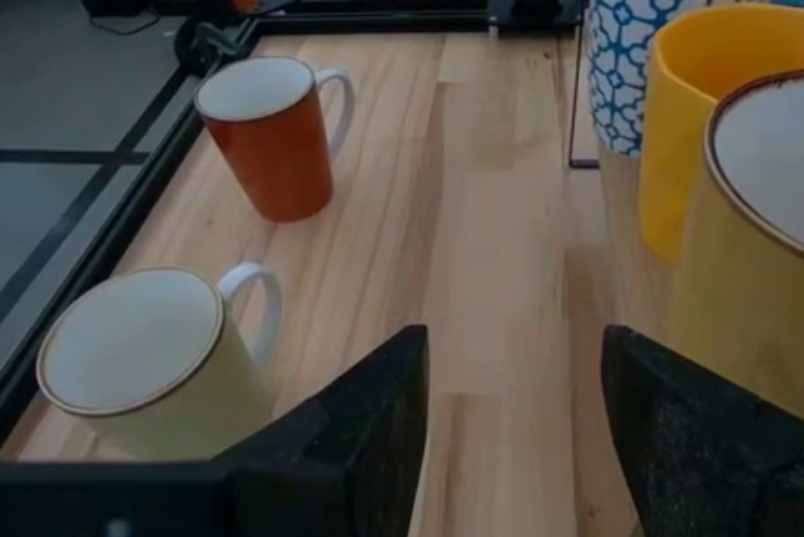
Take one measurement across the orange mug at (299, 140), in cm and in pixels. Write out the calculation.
Physical span ≈ 13.1 cm
Opposite edges: (252, 58), (331, 194)
Span in the image = √((331 - 252)² + (194 - 58)²) = 157 px
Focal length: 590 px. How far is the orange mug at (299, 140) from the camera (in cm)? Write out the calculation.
Depth = focal length × physical span / span in the image = 590 × 13.1 / 157 = 49.2 cm
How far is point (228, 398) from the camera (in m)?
0.329
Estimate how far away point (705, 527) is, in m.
0.071
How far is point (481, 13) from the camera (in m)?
0.744
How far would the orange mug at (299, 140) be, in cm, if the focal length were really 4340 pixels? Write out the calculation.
Depth = focal length × physical span / span in the image = 4340 × 13.1 / 157 = 362.1 cm
